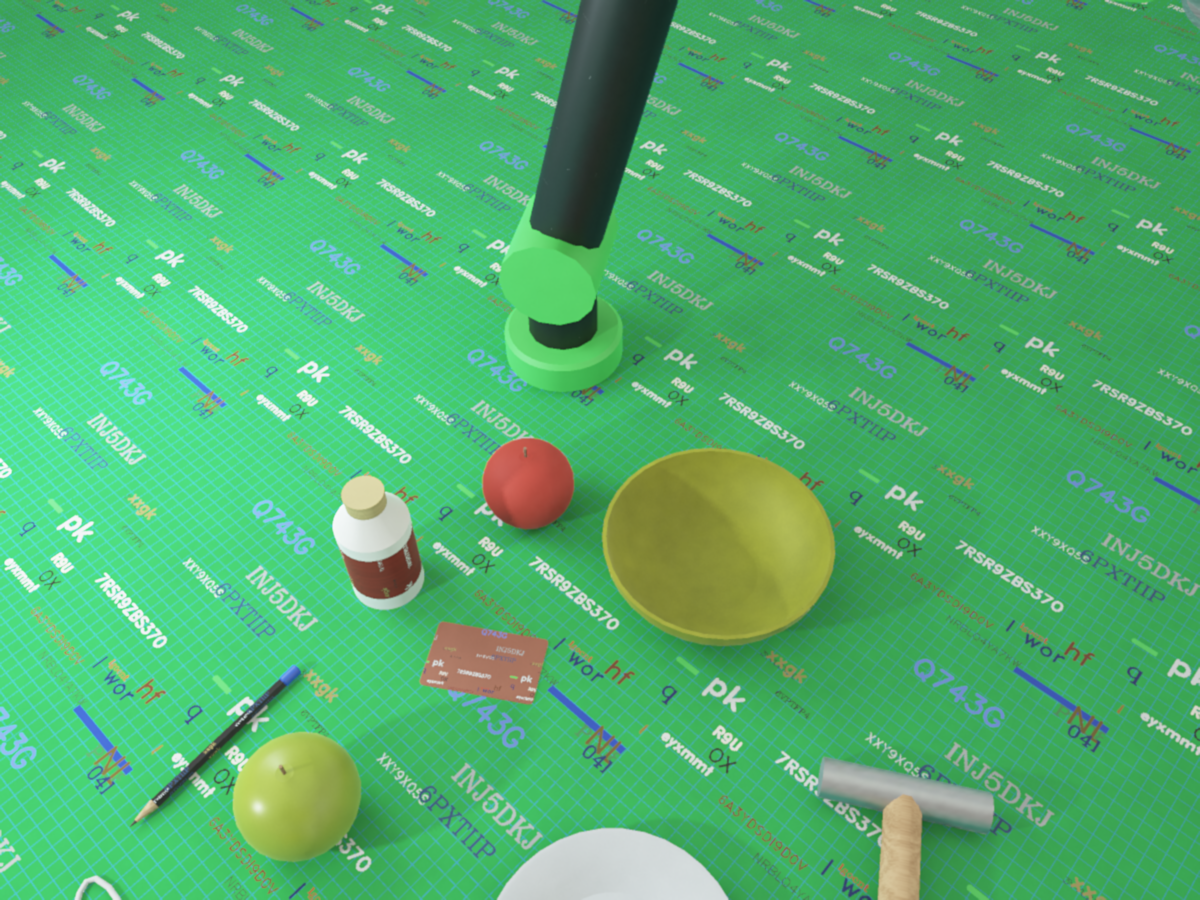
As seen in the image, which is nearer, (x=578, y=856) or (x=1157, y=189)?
(x=578, y=856)

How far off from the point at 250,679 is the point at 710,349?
50.0 cm

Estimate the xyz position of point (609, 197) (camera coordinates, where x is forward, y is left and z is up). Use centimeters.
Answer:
(81.1, -0.7, 19.9)

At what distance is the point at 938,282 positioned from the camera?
1.040 m

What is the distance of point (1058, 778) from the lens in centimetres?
71.0

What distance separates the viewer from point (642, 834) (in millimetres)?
669

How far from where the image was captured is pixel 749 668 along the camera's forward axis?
76.5cm

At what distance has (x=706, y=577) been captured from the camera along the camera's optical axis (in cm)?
81.2

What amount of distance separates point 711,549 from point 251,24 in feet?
3.345

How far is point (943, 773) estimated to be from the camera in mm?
713

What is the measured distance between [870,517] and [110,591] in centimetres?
61.4

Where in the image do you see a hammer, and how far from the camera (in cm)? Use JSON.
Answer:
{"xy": [904, 815], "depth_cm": 66.9}

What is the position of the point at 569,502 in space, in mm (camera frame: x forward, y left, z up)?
(832, 25, -42)

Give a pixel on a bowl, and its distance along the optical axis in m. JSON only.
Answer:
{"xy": [718, 546], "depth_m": 0.831}

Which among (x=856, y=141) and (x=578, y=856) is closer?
(x=578, y=856)

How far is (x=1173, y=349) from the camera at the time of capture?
3.203 feet

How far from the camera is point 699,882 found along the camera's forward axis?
651mm

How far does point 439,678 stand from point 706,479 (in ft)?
0.871

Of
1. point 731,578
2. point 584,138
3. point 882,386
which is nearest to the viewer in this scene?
point 584,138
